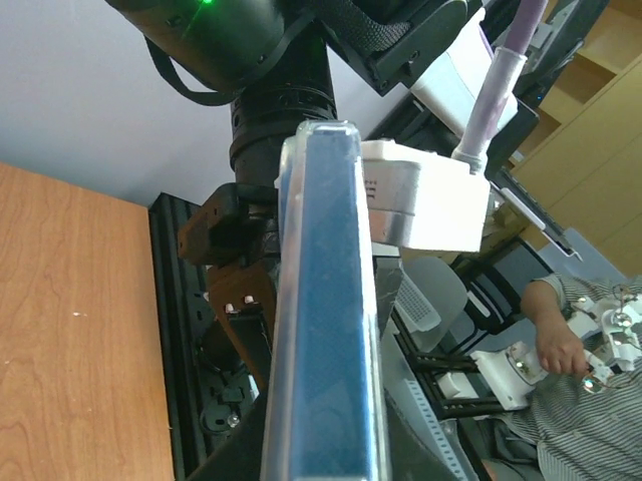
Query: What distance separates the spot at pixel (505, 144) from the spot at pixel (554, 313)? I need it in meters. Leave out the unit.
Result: 0.684
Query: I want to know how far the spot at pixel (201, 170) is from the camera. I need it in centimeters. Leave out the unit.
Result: 66.9
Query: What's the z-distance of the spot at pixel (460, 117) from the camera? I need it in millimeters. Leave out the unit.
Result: 312
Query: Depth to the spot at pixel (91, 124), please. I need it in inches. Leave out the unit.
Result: 21.7
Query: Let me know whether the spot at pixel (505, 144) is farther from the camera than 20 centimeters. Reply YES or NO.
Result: YES
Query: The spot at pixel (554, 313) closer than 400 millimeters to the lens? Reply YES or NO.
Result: NO
